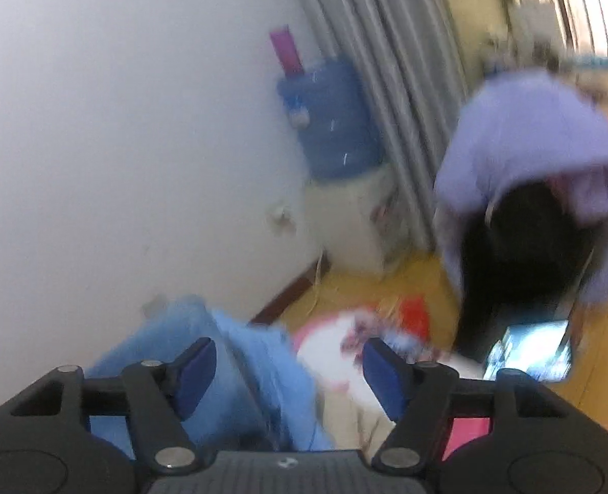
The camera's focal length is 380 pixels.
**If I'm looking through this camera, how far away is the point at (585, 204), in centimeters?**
53.4 centimeters.

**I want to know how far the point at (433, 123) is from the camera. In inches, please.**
52.3 inches.

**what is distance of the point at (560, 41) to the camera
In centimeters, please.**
121.1 centimeters.

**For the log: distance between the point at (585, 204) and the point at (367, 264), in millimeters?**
1077 millimeters.

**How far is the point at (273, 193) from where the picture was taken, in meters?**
1.449 meters.

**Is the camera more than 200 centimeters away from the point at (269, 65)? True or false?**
False.

